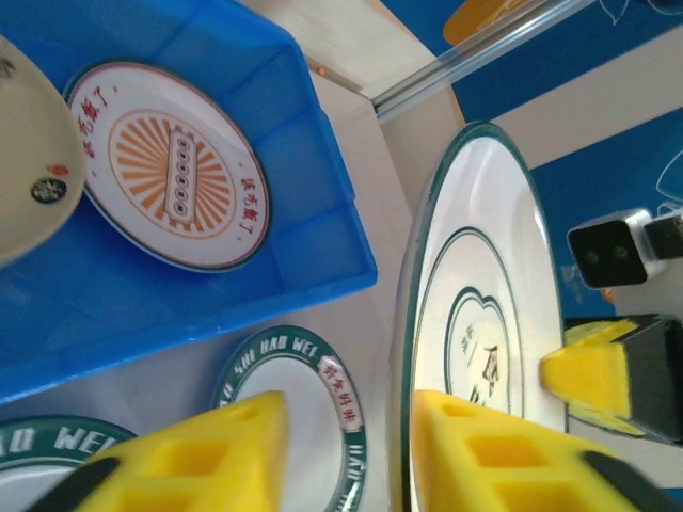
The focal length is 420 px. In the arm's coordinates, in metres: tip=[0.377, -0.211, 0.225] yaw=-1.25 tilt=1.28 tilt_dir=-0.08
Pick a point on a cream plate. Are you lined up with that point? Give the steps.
Cream plate: at (27, 181)
Spot straight below the gripper: (349, 411)
Error right in the image: about -0.058 m
Error up in the image: about 0.138 m
Image right, in the arm's axes = (cos(yaw), sin(yaw)) = (cos(-1.25), sin(-1.25)) = (0.315, -0.949)
Image up, in the arm's axes = (-sin(yaw), cos(yaw)) = (0.949, 0.315)
Move = error right * image right + error up * image up = -0.058 * (0.315, -0.949) + 0.138 * (0.949, 0.315) = (0.113, 0.099) m
Goal = tip + move = (0.377, -0.211) + (0.113, 0.099) = (0.490, -0.112) m
Distance to move = sqrt(0.113^2 + 0.099^2) = 0.150 m
Lined up (within 0.02 m)? 0.150 >= 0.02, so no
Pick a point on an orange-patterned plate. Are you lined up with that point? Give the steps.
Orange-patterned plate: at (171, 165)
Spot straight below the gripper: (349, 411)
Error right in the image: about 0.016 m, ignoring height (the point only appears left of the landing spot because of the viewpoint)
Error up in the image: about 0.225 m
Image right, in the arm's axes = (cos(yaw), sin(yaw)) = (cos(-1.25), sin(-1.25)) = (0.315, -0.949)
Image up, in the arm's axes = (-sin(yaw), cos(yaw)) = (0.949, 0.315)
Move = error right * image right + error up * image up = 0.016 * (0.315, -0.949) + 0.225 * (0.949, 0.315) = (0.219, 0.056) m
Goal = tip + move = (0.377, -0.211) + (0.219, 0.056) = (0.596, -0.155) m
Distance to move = sqrt(0.219^2 + 0.056^2) = 0.226 m
Lined up (within 0.02 m)? 0.226 >= 0.02, so no
